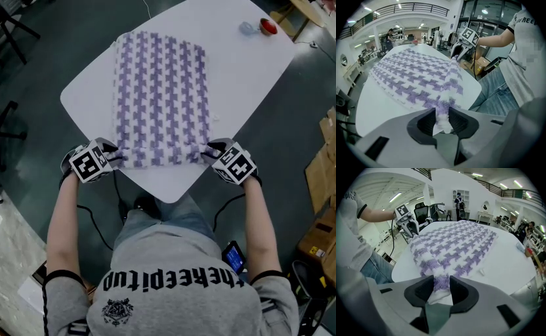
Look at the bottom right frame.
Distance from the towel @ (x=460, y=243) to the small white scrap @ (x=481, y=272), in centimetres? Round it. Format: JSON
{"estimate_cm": 14}
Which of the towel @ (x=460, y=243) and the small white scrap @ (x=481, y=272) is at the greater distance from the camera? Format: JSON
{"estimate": "towel"}
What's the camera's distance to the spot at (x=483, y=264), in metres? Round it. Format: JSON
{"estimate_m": 0.14}
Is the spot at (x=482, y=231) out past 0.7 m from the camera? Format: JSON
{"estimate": false}
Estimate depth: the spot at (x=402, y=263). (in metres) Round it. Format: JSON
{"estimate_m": 0.20}
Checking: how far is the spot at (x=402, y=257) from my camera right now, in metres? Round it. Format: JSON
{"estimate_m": 0.22}
